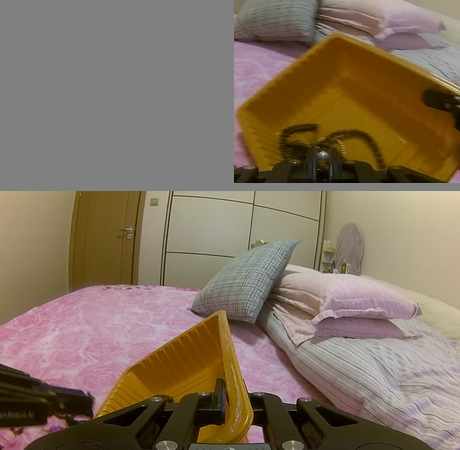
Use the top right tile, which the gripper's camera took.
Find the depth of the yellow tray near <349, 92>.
Roughly 33.0 cm.
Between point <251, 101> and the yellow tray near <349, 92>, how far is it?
It's about 15.3 cm.
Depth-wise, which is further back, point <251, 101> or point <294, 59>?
Point <294, 59> is further away.
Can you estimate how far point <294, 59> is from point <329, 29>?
16.7 cm or so.
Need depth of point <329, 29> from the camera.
The depth is 70.7 cm.
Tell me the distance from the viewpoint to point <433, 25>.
Looks like 77.6 cm.
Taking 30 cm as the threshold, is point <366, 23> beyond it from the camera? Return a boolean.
True
